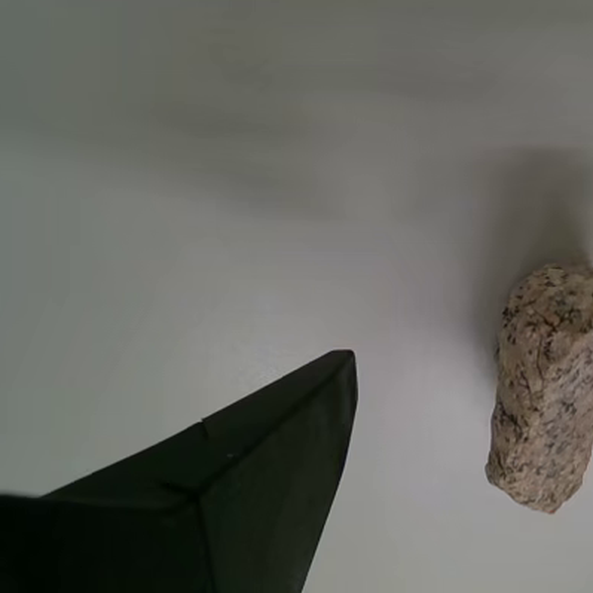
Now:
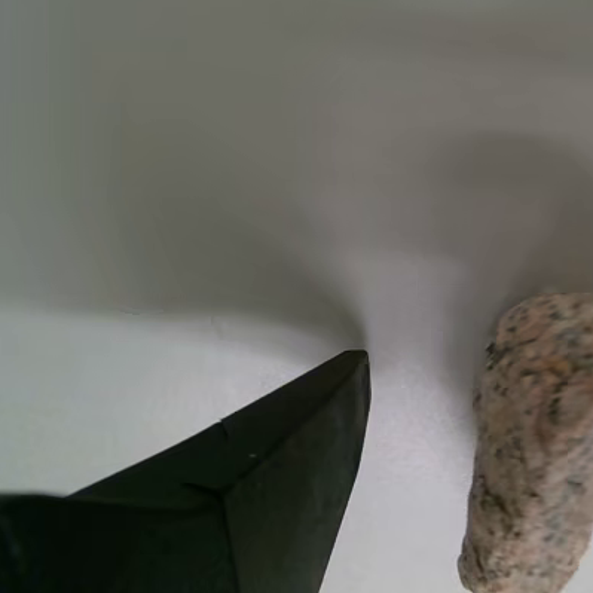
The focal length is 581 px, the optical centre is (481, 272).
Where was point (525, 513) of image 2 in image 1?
[530, 423]
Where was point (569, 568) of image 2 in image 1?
[572, 477]
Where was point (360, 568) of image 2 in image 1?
[411, 489]
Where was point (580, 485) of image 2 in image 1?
[571, 405]
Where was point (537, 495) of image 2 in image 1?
[538, 410]
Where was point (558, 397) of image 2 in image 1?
[550, 340]
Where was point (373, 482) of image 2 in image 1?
[419, 420]
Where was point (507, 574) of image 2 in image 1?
[520, 470]
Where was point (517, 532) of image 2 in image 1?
[526, 437]
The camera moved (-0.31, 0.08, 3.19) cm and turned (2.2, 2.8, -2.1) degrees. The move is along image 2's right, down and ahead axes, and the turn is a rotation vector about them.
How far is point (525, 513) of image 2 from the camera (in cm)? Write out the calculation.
Match in image 1: (530, 423)
Lens distortion: small
With the camera's turn undone = (530, 423) rotated by (-2.2, -2.8, 2.1) degrees = (496, 448)
Parallax in y = 448 - 513 = -65 px
Pixels from centre = 448 - 272 = 176 px
Depth = (focal length × move down - pixels from centre × move ahead) / parallax = (581 × 0.08 - 176 × 3.19) / (-65) = (46.48 - 561.44) / (-65) = -514.96 / (-65) = 7.9 cm
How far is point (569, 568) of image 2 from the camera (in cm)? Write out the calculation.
Match in image 1: (572, 477)
Lens distortion: small
With the camera's turn undone = (572, 477) rotated by (-2.2, -2.8, 2.1) degrees = (536, 504)
Parallax in y = 504 - 568 = -64 px
Pixels from centre = 504 - 272 = 232 px
Depth = (focal length × move down - pixels from centre × move ahead) / parallax = (581 × 0.08 - 232 × 3.19) / (-64) = (46.48 - 740.08) / (-64) = -693.6 / (-64) = 10.8 cm
